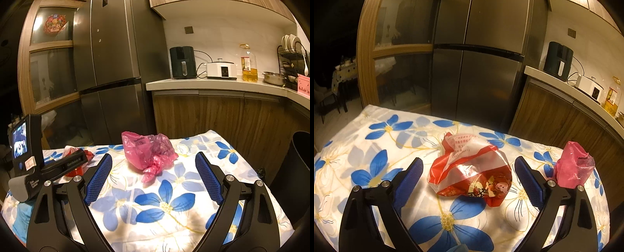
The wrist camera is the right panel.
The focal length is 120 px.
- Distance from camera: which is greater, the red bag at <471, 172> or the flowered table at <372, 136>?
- The flowered table.
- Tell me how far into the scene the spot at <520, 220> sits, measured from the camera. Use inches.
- Roughly 4.2 inches.
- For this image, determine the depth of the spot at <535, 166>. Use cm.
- Roughly 18.7 centimetres.
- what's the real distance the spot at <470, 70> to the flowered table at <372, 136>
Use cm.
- Roughly 64.1 centimetres.
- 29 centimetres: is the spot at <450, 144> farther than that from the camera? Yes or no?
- No.
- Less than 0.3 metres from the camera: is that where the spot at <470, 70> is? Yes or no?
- No.
